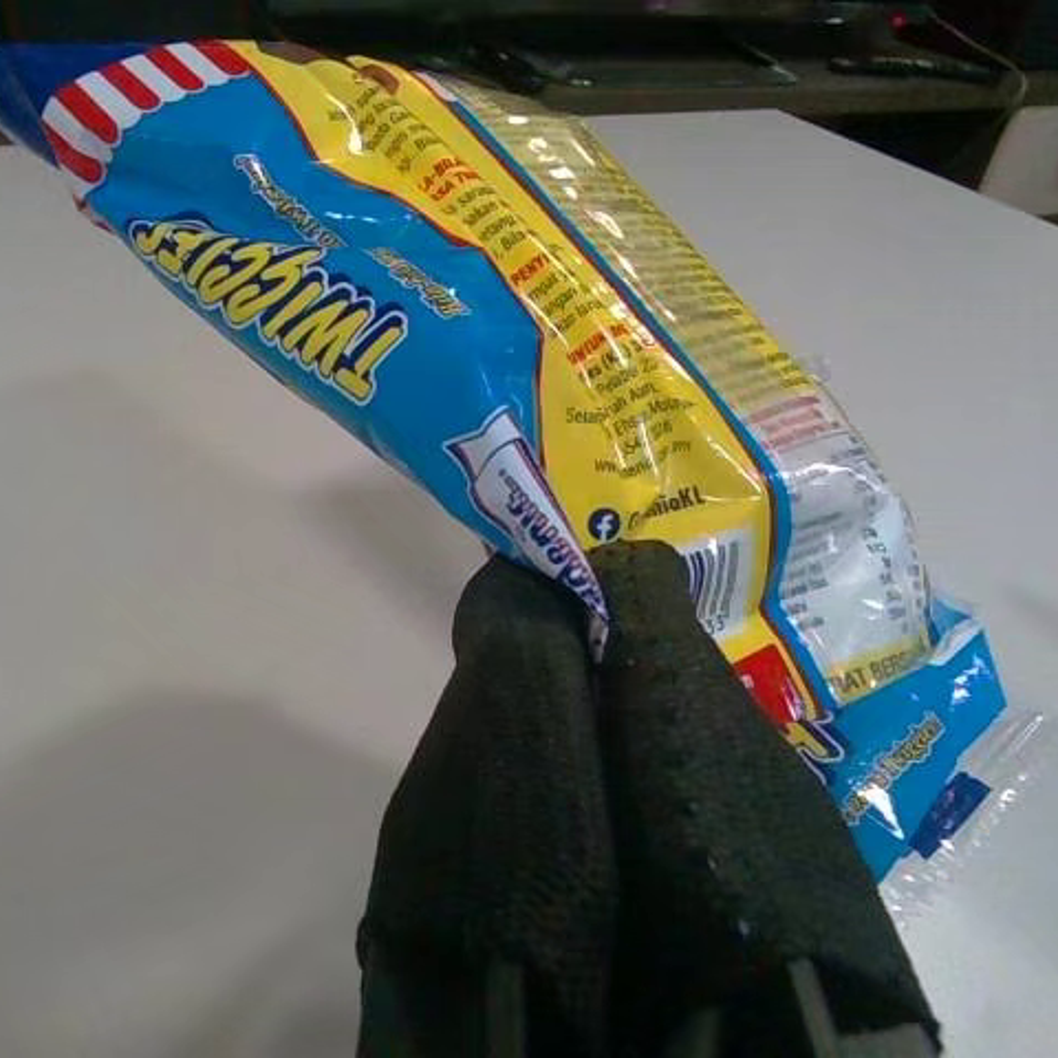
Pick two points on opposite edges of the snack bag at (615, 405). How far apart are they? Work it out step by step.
True span ~ 14.2 cm
Edge pixels: (176, 44), (994, 717)
Span in pixels = sqrt((994 - 176)**2 + (717 - 44)**2) = 1059 px
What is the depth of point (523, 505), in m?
0.09
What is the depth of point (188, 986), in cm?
14.4
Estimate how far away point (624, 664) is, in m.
0.07
